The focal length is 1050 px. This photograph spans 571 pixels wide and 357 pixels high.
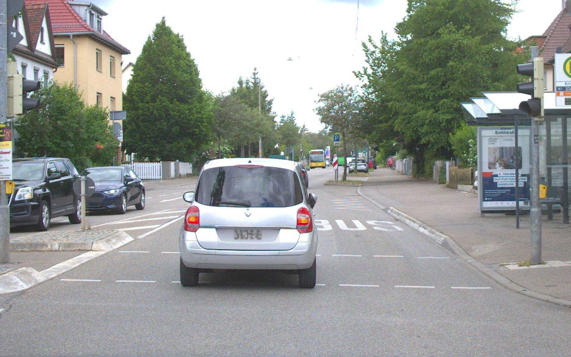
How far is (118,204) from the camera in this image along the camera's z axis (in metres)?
30.6

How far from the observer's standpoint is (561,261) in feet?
52.3

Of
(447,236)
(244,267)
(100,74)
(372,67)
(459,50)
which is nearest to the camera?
(244,267)

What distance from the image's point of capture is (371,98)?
59.6 metres

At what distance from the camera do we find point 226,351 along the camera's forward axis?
8.66 meters

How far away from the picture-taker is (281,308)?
11.2m

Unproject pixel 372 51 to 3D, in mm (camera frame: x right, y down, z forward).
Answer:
(5072, -7393, 61573)

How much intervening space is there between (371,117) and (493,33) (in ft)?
28.4

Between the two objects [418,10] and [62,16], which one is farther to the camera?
[62,16]

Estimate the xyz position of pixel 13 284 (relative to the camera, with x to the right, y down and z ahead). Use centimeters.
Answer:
(-311, 121, 1205)

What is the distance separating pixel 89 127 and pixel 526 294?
136 ft

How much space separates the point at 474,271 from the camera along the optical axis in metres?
15.4

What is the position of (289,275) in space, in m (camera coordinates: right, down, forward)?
(0.04, 1.09, 11.94)

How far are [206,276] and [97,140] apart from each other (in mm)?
40884

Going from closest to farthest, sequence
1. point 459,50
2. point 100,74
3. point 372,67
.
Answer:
point 459,50 → point 372,67 → point 100,74

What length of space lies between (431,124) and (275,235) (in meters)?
45.9

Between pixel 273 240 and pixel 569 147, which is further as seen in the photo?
pixel 569 147

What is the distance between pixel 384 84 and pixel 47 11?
61.2 ft

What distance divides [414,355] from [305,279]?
3.84 metres

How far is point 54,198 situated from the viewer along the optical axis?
24057mm

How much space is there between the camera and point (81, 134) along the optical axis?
5059 centimetres

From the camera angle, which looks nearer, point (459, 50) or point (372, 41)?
point (459, 50)

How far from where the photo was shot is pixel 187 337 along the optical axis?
9.33 meters
